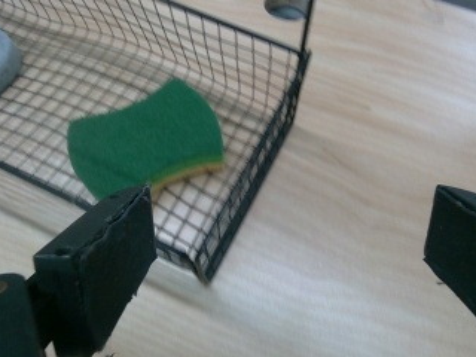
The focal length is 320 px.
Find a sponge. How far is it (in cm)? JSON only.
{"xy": [146, 140], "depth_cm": 22.0}
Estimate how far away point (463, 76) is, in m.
0.30
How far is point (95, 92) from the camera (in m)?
0.27
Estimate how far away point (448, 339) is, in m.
0.20
